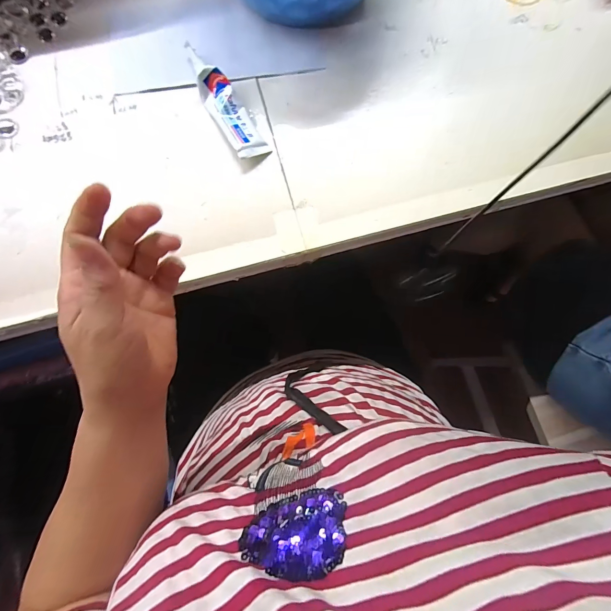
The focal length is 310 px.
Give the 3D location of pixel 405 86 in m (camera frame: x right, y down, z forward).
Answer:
(0.114, -0.251, 0.358)

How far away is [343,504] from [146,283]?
20.7 cm

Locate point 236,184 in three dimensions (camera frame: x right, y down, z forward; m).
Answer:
(-0.074, -0.129, 0.335)

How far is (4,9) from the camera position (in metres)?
0.352

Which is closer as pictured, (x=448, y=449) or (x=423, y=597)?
(x=423, y=597)

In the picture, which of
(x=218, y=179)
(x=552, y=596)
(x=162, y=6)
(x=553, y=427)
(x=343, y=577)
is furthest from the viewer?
(x=553, y=427)

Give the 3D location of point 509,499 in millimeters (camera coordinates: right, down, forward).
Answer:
(119, 113, 183)

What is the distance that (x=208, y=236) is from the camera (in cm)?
31.9

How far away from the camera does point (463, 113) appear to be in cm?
35.0

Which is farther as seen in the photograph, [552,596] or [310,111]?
[310,111]

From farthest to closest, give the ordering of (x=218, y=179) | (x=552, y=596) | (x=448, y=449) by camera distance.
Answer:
(x=218, y=179) → (x=448, y=449) → (x=552, y=596)

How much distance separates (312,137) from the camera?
0.346 m

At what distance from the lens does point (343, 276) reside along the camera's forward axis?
2.302 ft

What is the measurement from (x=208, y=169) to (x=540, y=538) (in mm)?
391

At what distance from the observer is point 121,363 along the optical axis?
19.1 centimetres

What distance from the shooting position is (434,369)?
3.260ft

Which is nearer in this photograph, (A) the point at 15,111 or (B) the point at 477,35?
(A) the point at 15,111

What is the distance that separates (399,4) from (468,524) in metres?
0.529

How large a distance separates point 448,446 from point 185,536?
190 mm

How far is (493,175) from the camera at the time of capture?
32.9cm

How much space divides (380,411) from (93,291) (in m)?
0.270

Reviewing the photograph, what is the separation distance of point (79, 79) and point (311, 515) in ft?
1.596

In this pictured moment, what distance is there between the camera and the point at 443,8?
1.253 feet
